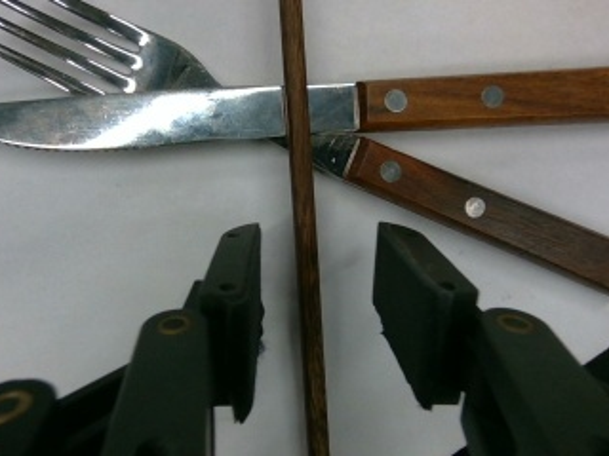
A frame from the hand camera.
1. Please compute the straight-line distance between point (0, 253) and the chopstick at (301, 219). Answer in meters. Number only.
0.086
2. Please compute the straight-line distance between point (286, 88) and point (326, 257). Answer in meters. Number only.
0.050
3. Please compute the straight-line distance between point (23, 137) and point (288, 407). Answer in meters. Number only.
0.108
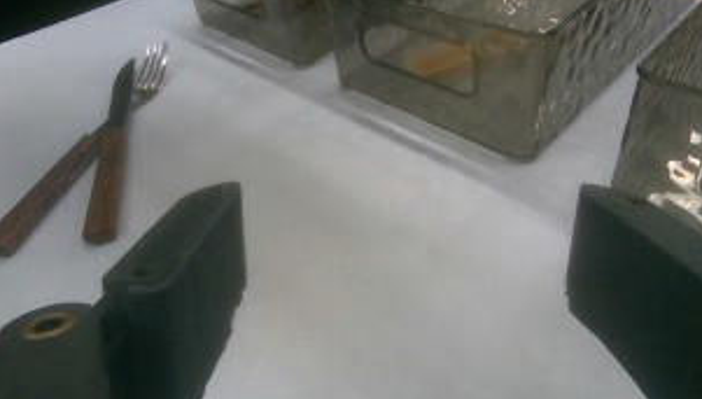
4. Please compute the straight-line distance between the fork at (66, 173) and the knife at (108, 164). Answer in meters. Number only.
0.027
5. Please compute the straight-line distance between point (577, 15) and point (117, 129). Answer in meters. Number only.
0.283
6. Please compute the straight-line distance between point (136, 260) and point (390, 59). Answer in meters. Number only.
0.255
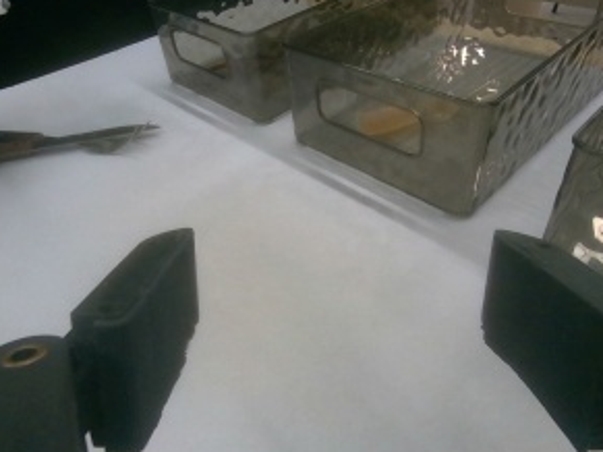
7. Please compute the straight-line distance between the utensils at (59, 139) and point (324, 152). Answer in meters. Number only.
0.225
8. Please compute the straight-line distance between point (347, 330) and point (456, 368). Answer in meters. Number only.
0.053
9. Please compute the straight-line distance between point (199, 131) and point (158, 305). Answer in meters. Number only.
0.324
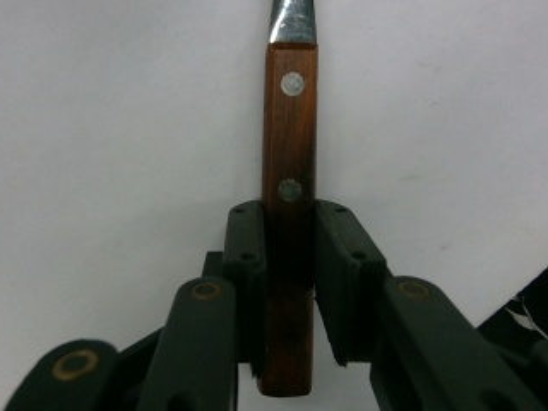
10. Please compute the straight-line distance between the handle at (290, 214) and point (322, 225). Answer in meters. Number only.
0.009
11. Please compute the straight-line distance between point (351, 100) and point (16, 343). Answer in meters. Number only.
0.125
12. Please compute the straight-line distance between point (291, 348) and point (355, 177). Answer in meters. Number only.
0.052
